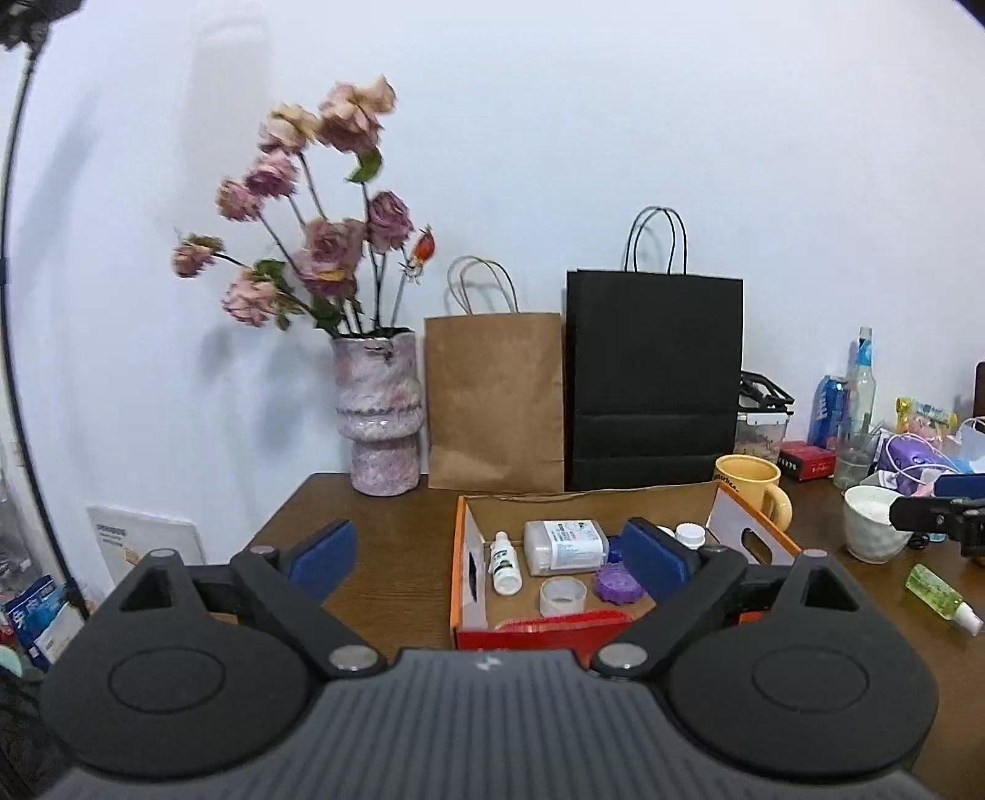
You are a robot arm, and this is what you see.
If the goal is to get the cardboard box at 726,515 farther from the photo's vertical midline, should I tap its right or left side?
Left
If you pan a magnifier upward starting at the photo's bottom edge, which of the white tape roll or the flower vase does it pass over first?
The white tape roll
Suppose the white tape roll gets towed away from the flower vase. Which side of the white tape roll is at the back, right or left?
Left
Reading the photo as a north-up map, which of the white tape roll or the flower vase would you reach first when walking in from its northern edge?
The flower vase
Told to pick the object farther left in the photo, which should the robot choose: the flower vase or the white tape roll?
The flower vase
